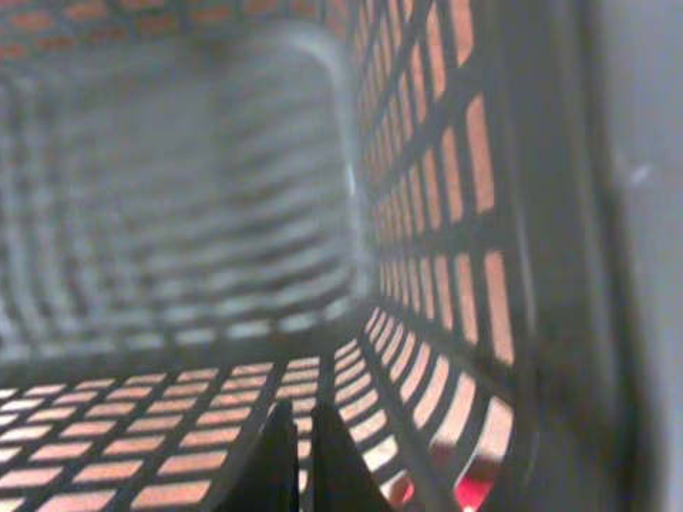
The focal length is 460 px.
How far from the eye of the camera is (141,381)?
30.0cm

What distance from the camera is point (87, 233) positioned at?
12.76 inches

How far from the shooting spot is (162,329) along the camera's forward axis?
323 millimetres

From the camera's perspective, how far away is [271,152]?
32.2 cm

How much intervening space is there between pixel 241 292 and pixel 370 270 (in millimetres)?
92

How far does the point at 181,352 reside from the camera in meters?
0.323

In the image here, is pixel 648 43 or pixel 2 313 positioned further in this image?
pixel 2 313

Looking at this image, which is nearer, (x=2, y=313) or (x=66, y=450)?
(x=66, y=450)

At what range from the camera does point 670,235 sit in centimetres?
6.8

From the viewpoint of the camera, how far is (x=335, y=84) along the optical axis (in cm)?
32.0

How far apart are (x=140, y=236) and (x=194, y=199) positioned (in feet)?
0.157

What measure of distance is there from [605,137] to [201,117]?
0.300 metres

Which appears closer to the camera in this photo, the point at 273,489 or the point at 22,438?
the point at 273,489

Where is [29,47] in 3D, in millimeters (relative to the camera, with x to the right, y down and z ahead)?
(-216, -144, 300)

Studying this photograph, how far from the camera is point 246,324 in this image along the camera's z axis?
322mm

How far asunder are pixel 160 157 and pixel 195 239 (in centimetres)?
6.6

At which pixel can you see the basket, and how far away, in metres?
(114, 214), 0.324 metres

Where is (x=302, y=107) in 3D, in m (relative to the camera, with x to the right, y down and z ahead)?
(-0.028, -0.104, 0.322)
